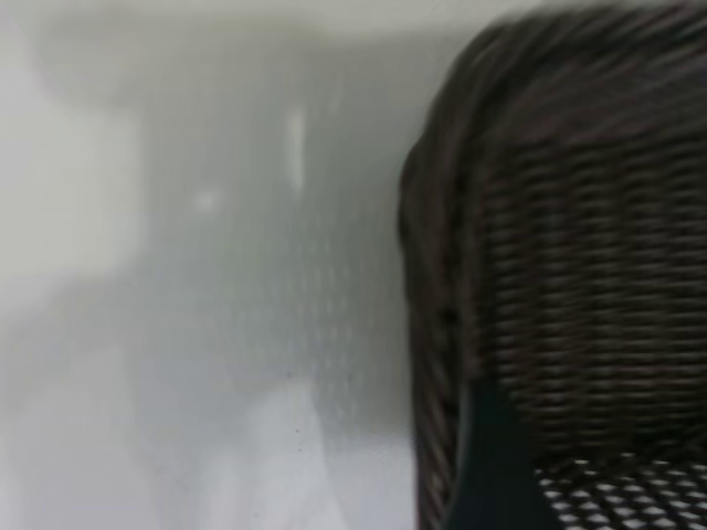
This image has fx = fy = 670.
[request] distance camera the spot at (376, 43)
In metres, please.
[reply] 0.25 metres.
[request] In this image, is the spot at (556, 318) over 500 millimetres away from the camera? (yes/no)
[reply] No.
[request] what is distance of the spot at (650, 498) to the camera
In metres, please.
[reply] 0.27 metres.
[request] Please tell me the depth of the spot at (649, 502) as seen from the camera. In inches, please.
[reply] 10 inches.
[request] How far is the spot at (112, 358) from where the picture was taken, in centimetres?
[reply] 25 centimetres.
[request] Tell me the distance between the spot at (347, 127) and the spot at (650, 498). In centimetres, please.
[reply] 19 centimetres.
